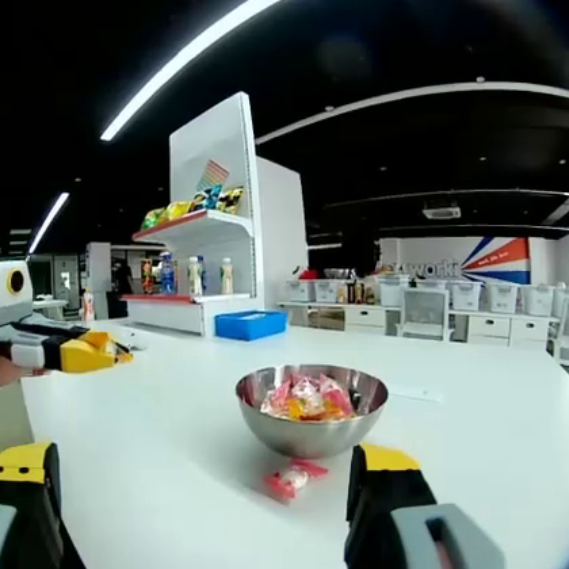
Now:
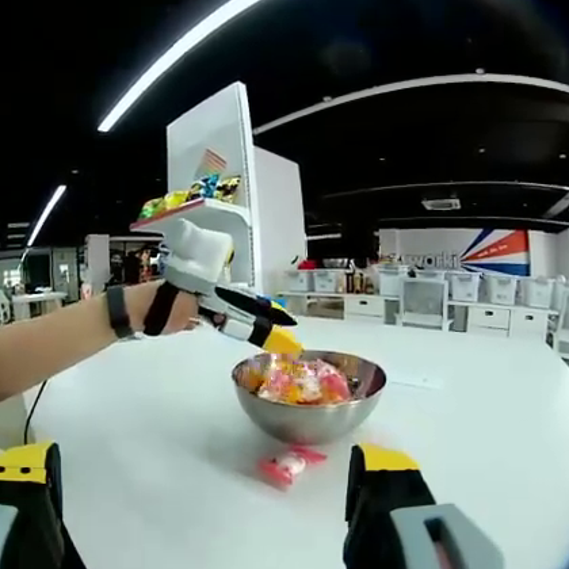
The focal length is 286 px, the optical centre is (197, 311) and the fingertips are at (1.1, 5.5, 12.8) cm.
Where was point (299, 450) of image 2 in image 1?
[301, 464]
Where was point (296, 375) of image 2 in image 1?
[298, 390]
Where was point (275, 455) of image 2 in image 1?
[278, 469]
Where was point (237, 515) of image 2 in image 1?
[240, 526]
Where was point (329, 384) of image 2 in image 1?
[332, 399]
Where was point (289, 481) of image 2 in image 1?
[291, 495]
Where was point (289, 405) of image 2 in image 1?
[291, 421]
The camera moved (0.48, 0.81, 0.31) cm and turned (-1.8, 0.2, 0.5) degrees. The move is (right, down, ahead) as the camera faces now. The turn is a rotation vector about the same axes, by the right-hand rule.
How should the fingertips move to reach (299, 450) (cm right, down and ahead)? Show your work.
In image 1: (301, 464)
Lens distortion: too large to triangulate
Depth by eye ≈ 29.1 cm
Right of the camera ≈ 12.0 cm
Down from the camera ≈ 16.3 cm
From the fingertips = (right, down, depth) - fingertips = (12.0, 16.3, 29.1) - (1.1, 5.5, 12.8) = (10.9, 10.8, 16.3) cm
Between the fingers? no
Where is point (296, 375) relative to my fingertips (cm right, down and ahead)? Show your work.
In image 1: (298, 390)
Lens distortion: small
With the camera's turn undone = (298, 390) rotated by (1.8, -0.2, -0.5) degrees = (297, 379)
Parallax in y = 379 - 375 = 4 px, too small to triangulate
Depth by eye ≈ 36.4 cm
Right of the camera ≈ 13.4 cm
Down from the camera ≈ 8.7 cm
From the fingertips = (right, down, depth) - fingertips = (13.4, 8.7, 36.4) - (1.1, 5.5, 12.8) = (12.3, 3.2, 23.6) cm
Between the fingers? no
